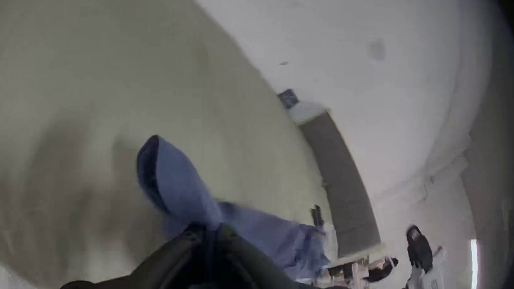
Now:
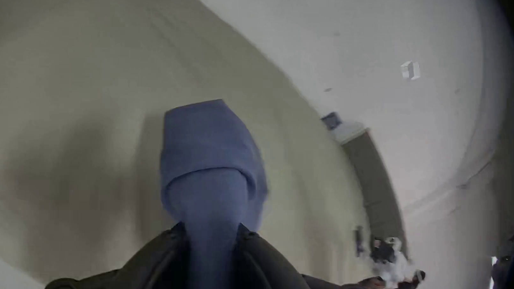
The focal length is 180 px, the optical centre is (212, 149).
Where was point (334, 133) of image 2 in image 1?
[291, 113]
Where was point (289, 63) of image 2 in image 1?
[240, 31]
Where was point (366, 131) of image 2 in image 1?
[326, 112]
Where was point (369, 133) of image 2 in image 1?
[330, 114]
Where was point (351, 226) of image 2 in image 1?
[309, 206]
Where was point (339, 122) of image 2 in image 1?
[297, 101]
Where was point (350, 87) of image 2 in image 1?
[308, 62]
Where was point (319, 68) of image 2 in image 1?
[273, 38]
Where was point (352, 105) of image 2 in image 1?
[310, 83]
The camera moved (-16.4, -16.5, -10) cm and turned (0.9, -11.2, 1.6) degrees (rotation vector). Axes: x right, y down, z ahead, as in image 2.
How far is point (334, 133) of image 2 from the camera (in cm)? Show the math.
Match in image 1: (291, 113)
Lens distortion: too large to triangulate
Depth ≈ 139.8 cm
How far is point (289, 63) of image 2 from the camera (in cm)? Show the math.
Match in image 1: (240, 31)
Lens distortion: too large to triangulate
Depth ≈ 101.4 cm
